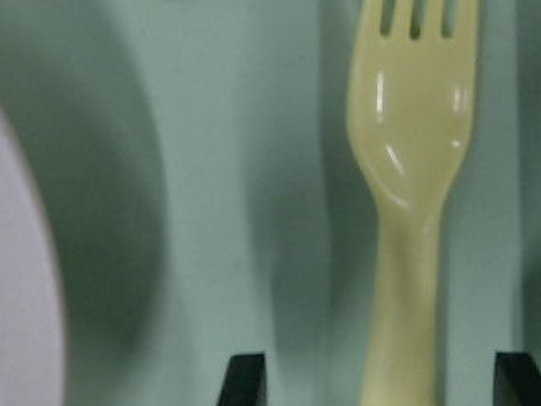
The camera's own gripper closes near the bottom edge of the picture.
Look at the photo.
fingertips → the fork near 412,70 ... 7.0 centimeters.
